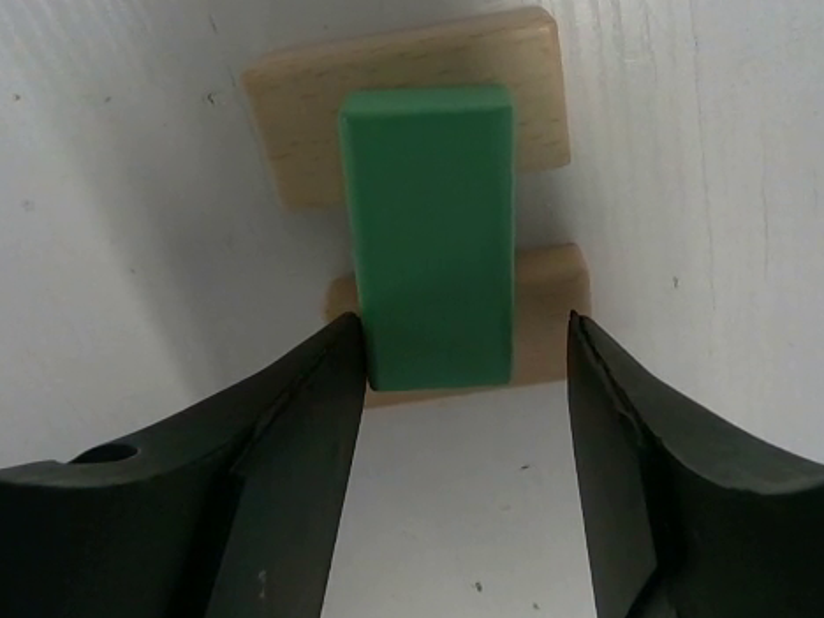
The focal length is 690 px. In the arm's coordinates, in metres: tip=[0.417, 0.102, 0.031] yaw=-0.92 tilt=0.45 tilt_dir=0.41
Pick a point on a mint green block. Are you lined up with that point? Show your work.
Mint green block: at (428, 233)
Where the gripper would land: (464, 323)
Gap right in the image ≈ -0.007 m
Gap up in the image ≈ 0.027 m
Image right, in the arm's axes = (cos(yaw), sin(yaw)) = (cos(-0.92), sin(-0.92)) = (0.606, -0.796)
Image up, in the arm's axes = (-sin(yaw), cos(yaw)) = (0.796, 0.606)
Move = gap right * image right + gap up * image up = -0.007 * (0.606, -0.796) + 0.027 * (0.796, 0.606) = (0.017, 0.022) m
New position = tip + move = (0.417, 0.102) + (0.017, 0.022) = (0.434, 0.124) m
Distance to move = sqrt(0.017^2 + 0.022^2) = 0.028 m
Lined up (within 0.02 m)? 0.028 >= 0.02, so no
